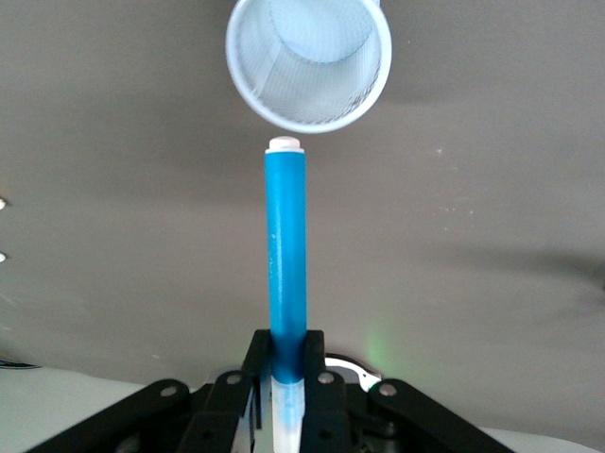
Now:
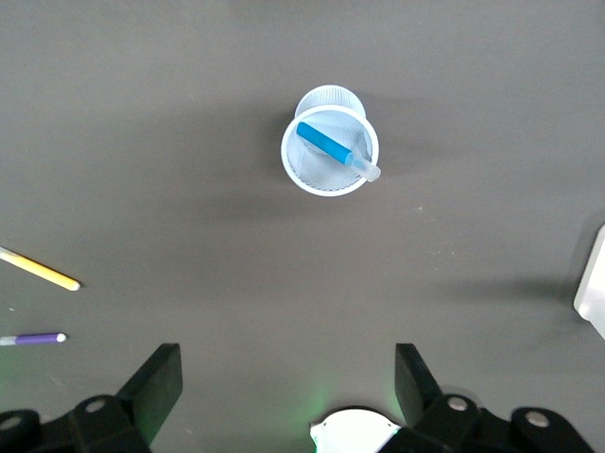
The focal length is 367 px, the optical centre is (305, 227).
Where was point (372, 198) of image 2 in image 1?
[375, 131]
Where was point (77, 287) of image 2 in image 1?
[3, 205]
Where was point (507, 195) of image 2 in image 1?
[566, 146]
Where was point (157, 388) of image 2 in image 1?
on the gripper
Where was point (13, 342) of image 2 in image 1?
out of view
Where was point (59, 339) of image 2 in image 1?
[1, 259]
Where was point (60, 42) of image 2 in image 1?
out of view
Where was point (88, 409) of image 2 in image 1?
on the gripper
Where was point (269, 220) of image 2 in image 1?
[233, 147]
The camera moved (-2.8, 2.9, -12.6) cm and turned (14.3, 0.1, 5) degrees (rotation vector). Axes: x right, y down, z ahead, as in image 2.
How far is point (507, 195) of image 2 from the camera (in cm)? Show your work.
Same point in image 1: (566, 146)
Lens distortion: small
With the camera's turn undone = (566, 146) rotated by (-14.3, -0.1, -5) degrees = (553, 217)
Disparity in x = 553 - 507 = 46 px
Pixels from centre = 553 - 305 = 248 px
Depth = (focal length × move right - pixels from centre × move ahead) / disparity = (367 × (-2.8) - 248 × (-12.6)) / 46 = (-1027.6 - (-3124.8)) / 46 = 2097.2 / 46 = 45.6 cm
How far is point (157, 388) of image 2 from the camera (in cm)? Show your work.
Same point in image 1: it moves with the camera, so can't triangulate
Depth by eye ≈ 12.9 cm
